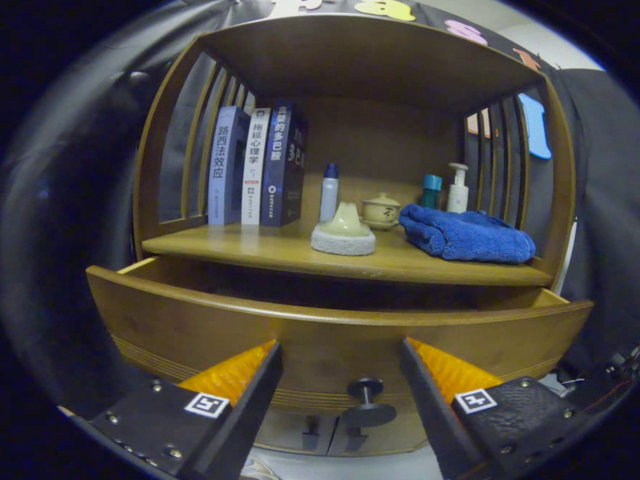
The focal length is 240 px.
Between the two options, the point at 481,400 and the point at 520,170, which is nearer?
the point at 481,400

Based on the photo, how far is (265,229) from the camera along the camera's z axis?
1.243ft

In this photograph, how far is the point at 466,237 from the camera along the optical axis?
9.63 inches

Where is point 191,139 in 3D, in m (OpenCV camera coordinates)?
(-0.206, -0.184, 0.306)

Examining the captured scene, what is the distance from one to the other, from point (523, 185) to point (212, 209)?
1.753 ft

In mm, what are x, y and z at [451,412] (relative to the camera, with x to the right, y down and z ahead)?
(47, 74, 55)

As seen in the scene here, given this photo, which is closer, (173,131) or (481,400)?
(481,400)

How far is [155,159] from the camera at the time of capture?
0.236 meters

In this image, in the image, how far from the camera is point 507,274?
21.7cm

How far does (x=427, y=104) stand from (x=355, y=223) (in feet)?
1.564

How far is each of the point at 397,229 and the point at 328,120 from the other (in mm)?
351

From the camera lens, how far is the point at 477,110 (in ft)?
1.297

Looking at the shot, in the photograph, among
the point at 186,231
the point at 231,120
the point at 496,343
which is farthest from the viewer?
the point at 231,120

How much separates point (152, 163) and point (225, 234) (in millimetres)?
160

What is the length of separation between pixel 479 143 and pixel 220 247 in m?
0.554

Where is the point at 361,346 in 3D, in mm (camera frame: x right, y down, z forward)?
(26, 78, 138)

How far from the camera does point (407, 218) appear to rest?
378mm

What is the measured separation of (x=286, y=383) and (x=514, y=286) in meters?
0.339

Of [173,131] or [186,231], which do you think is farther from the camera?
[173,131]

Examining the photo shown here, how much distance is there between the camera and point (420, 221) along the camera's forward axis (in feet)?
1.081

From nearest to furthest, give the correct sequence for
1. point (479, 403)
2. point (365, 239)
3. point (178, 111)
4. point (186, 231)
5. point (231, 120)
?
point (479, 403), point (365, 239), point (186, 231), point (231, 120), point (178, 111)

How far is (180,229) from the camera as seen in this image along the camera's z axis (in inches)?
12.90

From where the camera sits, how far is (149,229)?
0.253m
